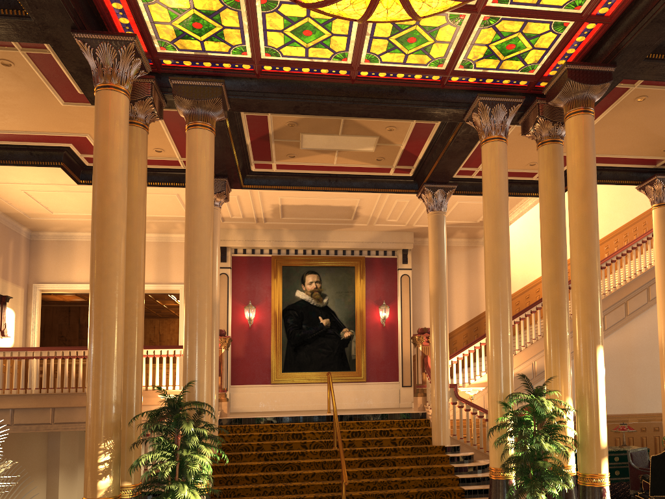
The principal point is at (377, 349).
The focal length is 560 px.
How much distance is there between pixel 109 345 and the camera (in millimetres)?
6007

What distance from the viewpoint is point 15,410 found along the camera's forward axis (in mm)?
10759

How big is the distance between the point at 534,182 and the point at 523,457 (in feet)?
22.8

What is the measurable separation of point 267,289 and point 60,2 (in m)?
9.71

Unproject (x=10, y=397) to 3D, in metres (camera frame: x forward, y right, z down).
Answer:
(10.72, -6.96, 0.90)

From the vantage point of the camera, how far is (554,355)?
7618 mm

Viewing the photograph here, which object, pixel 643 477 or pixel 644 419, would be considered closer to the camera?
pixel 643 477

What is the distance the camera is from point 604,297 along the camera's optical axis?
1262 centimetres

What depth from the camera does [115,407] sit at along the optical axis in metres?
6.01

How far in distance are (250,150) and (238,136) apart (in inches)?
25.1

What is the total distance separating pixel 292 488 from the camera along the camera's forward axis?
9.16 meters

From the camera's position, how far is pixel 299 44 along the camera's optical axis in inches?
270

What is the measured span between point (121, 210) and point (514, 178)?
783 centimetres

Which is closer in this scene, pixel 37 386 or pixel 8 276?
pixel 37 386

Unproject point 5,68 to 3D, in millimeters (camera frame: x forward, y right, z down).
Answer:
(7234, -4810, -3606)

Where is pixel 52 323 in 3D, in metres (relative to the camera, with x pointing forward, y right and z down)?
(16.68, -9.58, -0.79)

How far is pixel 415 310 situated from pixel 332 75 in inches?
353

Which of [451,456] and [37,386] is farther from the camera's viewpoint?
[37,386]

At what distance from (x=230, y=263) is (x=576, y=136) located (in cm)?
1025

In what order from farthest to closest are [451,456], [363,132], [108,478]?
1. [451,456]
2. [363,132]
3. [108,478]

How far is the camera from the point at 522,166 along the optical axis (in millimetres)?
10804

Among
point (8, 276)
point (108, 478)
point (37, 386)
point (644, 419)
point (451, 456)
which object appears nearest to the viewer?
point (108, 478)

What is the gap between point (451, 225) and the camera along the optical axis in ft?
48.9
